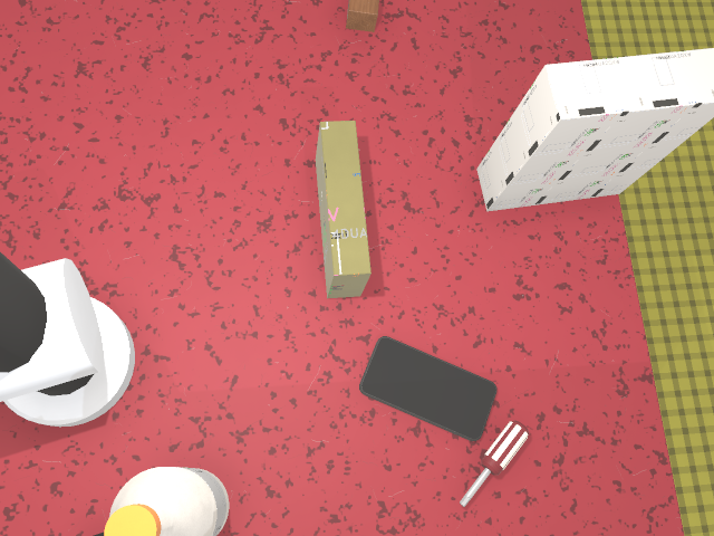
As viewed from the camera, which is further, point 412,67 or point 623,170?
point 412,67

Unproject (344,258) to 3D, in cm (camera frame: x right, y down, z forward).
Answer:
(-1.3, -0.9, 68.9)

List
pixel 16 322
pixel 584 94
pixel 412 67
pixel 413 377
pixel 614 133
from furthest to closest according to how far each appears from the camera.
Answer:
pixel 412 67 → pixel 413 377 → pixel 614 133 → pixel 584 94 → pixel 16 322

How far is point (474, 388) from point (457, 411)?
0.032 meters

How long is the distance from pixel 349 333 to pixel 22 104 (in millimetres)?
456

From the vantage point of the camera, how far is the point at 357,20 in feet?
2.812

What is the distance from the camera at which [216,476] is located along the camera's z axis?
0.710 m

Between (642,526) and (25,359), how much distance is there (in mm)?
629

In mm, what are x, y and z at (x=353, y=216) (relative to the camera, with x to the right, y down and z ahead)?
(-4, -52, 703)

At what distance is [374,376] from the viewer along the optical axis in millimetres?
747

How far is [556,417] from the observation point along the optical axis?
76.5 centimetres

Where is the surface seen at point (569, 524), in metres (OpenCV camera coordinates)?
(0.224, 0.269, 0.735)

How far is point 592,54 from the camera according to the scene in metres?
1.821

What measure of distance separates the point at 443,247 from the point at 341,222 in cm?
15.8

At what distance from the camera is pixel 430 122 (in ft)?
2.789

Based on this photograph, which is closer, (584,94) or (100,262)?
(584,94)

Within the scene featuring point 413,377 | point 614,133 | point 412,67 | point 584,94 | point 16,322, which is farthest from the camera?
point 412,67

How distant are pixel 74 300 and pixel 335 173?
0.283m

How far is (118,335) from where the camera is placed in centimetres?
70.4

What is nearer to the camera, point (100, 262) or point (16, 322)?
point (16, 322)

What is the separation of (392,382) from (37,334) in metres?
0.364

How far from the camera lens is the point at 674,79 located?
63.4cm

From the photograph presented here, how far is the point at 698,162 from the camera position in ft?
5.787
